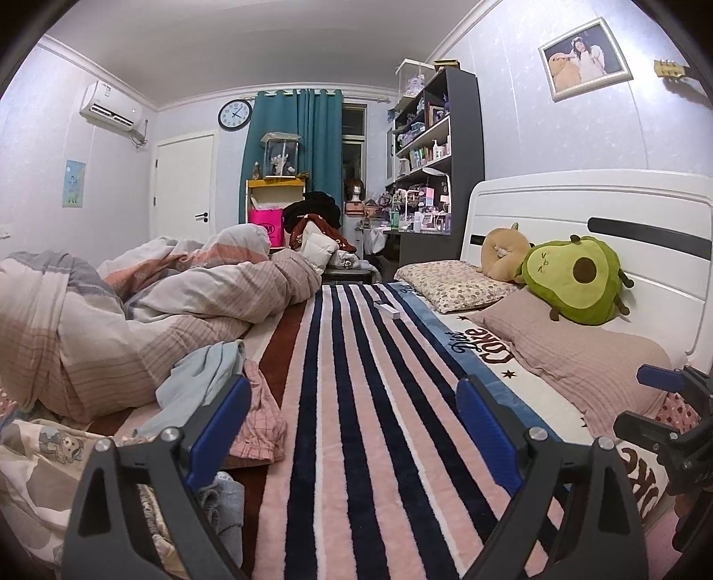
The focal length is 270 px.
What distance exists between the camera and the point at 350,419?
0.438 metres

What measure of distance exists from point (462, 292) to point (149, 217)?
3531 millimetres

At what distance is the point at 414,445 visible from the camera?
370 millimetres

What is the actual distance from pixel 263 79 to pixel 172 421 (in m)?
3.412

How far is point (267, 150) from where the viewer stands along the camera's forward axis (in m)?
2.503

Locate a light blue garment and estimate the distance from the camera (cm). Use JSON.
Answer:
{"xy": [203, 379], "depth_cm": 35.5}

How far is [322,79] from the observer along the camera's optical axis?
235.0cm

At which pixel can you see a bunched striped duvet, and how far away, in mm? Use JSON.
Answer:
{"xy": [134, 312], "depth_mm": 472}

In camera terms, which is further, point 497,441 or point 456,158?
point 456,158

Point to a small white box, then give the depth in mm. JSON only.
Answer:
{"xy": [387, 309], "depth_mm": 996}

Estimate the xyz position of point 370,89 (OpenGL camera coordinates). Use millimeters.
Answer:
(196, 2518, -2551)

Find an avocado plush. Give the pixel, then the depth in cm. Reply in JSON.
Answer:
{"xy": [575, 279], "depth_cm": 62.0}

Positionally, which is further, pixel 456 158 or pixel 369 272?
pixel 369 272

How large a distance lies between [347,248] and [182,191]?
224.6 cm

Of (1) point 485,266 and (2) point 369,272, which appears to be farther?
(2) point 369,272

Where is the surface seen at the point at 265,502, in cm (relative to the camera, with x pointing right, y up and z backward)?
(-10.8, -24.6, -25.4)

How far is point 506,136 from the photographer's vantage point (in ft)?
4.027

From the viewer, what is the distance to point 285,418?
43.1cm

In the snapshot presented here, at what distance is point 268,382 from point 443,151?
5.789 ft

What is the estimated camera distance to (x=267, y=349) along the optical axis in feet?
2.259

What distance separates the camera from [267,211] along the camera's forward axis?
8.471 ft

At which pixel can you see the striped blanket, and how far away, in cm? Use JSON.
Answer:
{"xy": [357, 402], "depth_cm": 49.1}
